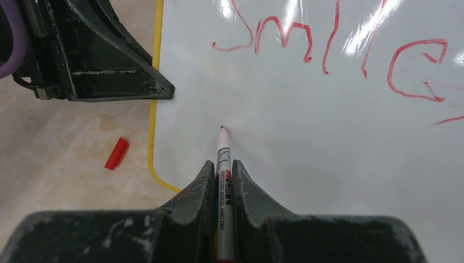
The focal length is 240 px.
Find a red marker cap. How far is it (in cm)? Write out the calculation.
Location: (116, 153)
Opposite edges: (109, 169), (126, 139)
Span in pixels = sqrt((126 - 109)^2 + (169 - 139)^2) = 34 px
Actual span ≈ 4.3 cm
Distance from the camera = focal length * actual span / span in pixels = 240 * 4.3 / 34 = 30.4 cm
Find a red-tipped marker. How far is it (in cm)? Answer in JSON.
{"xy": [223, 158], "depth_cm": 14.1}
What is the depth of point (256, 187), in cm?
9.8
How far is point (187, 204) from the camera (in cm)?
7.8
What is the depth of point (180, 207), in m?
0.07
